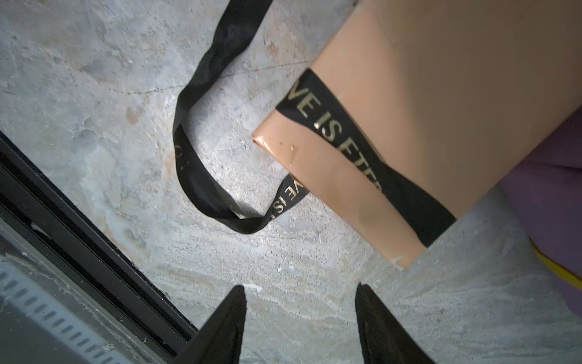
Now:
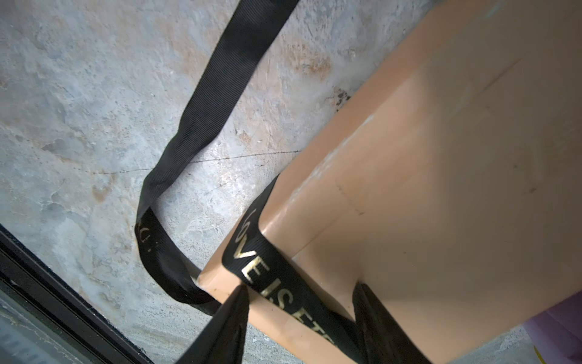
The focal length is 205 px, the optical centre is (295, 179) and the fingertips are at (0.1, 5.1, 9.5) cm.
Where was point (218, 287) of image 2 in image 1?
[272, 135]
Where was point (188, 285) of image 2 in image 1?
[219, 205]
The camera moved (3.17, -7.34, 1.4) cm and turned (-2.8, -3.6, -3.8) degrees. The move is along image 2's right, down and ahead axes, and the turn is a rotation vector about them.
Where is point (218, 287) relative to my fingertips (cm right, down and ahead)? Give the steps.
Match in image 1: (272, 135)
Lens distortion: small
Without the rotation = (272, 135) rotated by (2.8, 3.6, 3.8) degrees = (288, 124)
Parallax in y = 124 - 287 = -163 px
Pixels from centre = 124 - 179 = -55 px
Depth = (focal length × move down - pixels from centre × move ahead) / parallax = (205 × (-7.34) - (-55) × 1.4) / (-163) = (-1504.7 - (-77)) / (-163) = -1427.7 / (-163) = 8.8 cm
Right of the camera ≈ -3.3 cm
Down from the camera ≈ 4.3 cm
From the fingertips = (right, down, depth) - fingertips = (-3.3, 4.3, 8.8) - (0.1, 5.1, 9.5) = (-3.4, -0.8, -0.7) cm
Between the fingers? maybe
